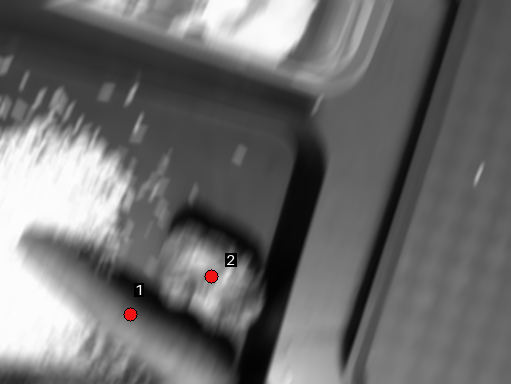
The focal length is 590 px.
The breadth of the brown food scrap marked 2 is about 3.8 cm.
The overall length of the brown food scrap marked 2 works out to 6.1 cm.
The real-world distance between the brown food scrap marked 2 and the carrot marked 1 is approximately 4.7 cm.
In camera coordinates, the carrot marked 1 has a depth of 30.4 cm.
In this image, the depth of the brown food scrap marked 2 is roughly 30.4 cm.
